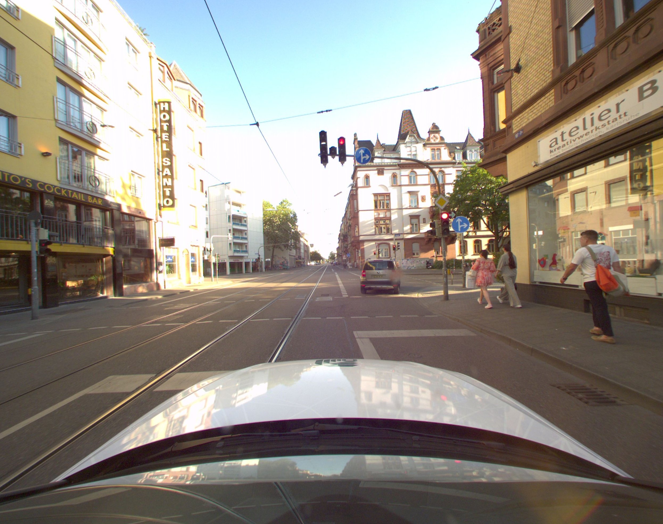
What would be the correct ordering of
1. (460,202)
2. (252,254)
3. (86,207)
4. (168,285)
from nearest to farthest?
(86,207)
(168,285)
(460,202)
(252,254)

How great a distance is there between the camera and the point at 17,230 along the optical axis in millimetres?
10510

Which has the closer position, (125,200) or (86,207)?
(86,207)

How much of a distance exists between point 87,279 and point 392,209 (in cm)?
3744

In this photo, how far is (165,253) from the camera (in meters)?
19.9

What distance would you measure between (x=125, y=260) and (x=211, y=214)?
126 ft

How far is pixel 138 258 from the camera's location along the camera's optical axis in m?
17.9

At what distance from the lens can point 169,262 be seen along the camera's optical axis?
842 inches

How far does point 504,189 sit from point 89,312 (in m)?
15.7

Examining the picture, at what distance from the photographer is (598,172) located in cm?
539

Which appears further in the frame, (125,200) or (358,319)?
(125,200)

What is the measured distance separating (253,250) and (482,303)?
56.4 m

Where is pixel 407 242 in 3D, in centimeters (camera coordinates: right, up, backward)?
(1254, 320, -4202)

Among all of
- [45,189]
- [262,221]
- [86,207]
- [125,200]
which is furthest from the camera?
[262,221]

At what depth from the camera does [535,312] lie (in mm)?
6150

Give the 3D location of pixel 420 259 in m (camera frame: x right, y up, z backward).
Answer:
(13.12, 0.37, -37.60)

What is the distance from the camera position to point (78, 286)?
54.1 feet

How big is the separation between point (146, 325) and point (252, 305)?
3.38 meters

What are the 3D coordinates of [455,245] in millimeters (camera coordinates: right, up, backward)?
(20310, 2664, -42008)

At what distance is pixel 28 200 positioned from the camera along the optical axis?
10928mm

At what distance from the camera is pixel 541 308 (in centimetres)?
643

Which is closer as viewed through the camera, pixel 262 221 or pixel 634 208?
pixel 634 208

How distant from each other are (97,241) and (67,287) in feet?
9.48
